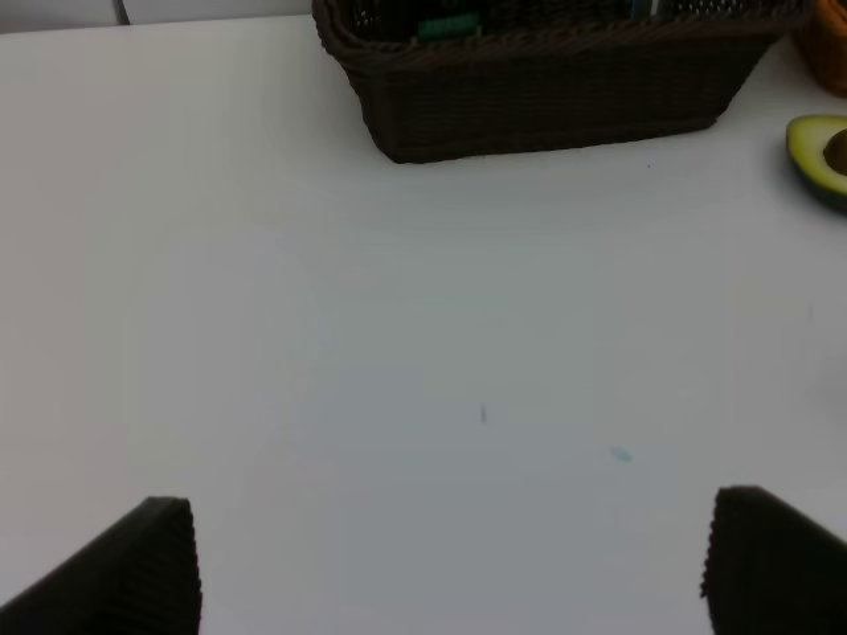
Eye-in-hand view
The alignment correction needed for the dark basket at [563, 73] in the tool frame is eight centimetres right and two centimetres up.
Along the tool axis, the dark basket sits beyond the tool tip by forty centimetres.
